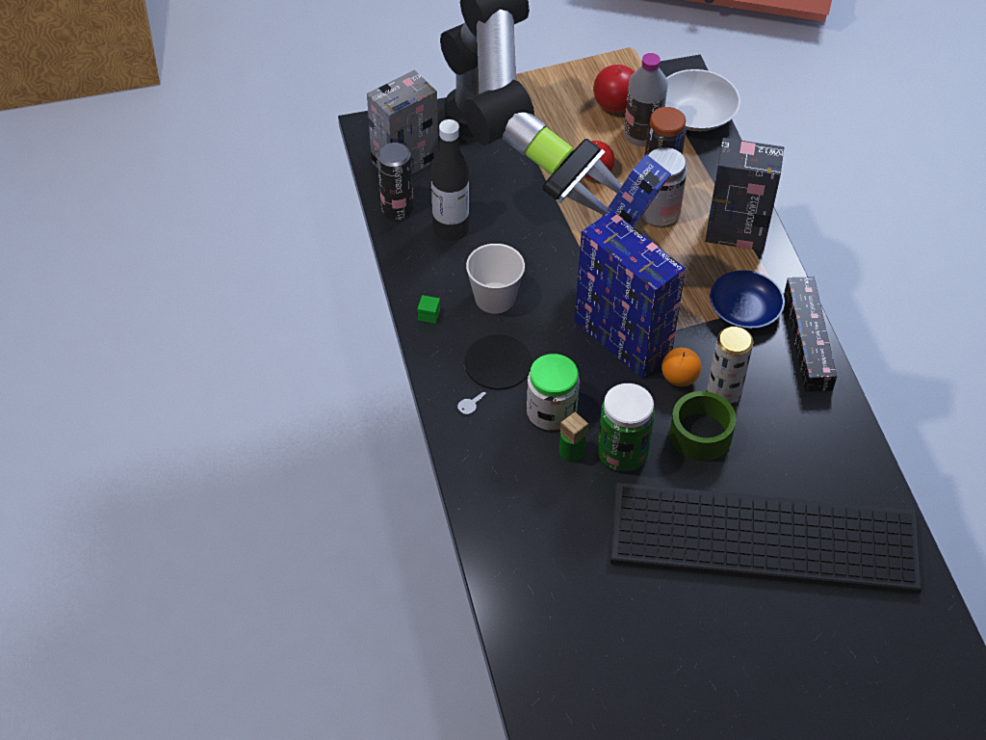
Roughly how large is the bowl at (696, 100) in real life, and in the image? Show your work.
Actual size ≈ 12.8 cm
Endpoints: (666, 100), (739, 100)
Size in pixels = 739 - 666 = 73 px
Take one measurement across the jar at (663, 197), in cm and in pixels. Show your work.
Actual size ≈ 12.7 cm
Endpoints: (660, 224), (669, 149)
Size in pixels = sqrt((669 - 660)^2 + (224 - 149)^2) = 76 px
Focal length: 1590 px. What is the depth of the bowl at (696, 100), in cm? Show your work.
Depth = focal length * actual size / size in pixels = 1590 * 12.8 / 73 = 278.8 cm
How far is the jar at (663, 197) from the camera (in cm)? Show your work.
Depth = focal length * actual size / size in pixels = 1590 * 12.7 / 76 = 265.7 cm
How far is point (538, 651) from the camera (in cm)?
216.5
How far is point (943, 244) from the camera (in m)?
3.49
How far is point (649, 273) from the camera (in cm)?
229.1
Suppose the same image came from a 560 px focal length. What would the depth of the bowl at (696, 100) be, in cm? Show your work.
Depth = focal length * actual size / size in pixels = 560 * 12.8 / 73 = 98.2 cm
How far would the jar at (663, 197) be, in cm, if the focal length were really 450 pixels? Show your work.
Depth = focal length * actual size / size in pixels = 450 * 12.7 / 76 = 75.2 cm
